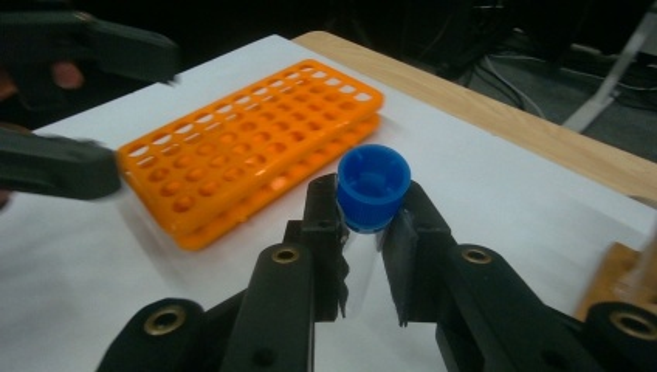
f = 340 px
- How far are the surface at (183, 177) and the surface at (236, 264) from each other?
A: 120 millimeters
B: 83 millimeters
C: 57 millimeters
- B
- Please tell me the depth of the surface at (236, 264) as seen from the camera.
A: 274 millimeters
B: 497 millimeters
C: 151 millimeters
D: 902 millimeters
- A
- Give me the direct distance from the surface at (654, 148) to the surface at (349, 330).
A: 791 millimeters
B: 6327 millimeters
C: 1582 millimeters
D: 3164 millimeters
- C
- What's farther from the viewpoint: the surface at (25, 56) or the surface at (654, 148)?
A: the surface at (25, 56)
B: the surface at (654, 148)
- B
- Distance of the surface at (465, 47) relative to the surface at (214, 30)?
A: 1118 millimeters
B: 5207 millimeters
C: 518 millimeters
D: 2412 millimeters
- A
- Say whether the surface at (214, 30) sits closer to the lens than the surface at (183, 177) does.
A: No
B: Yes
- A
